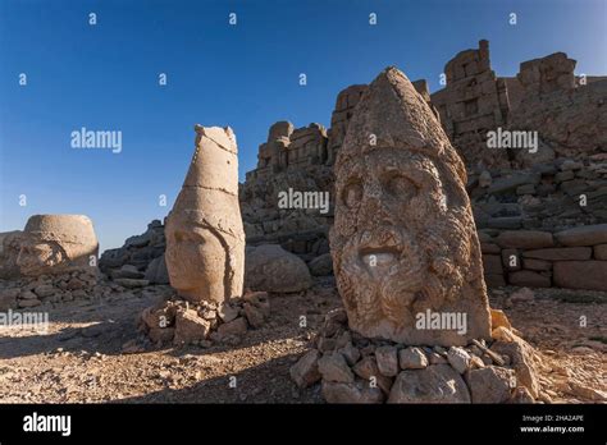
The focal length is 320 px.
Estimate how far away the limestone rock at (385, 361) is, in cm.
204.3
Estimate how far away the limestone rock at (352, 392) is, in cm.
202.5
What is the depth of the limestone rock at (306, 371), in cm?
239.5
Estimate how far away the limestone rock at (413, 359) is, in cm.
201.1
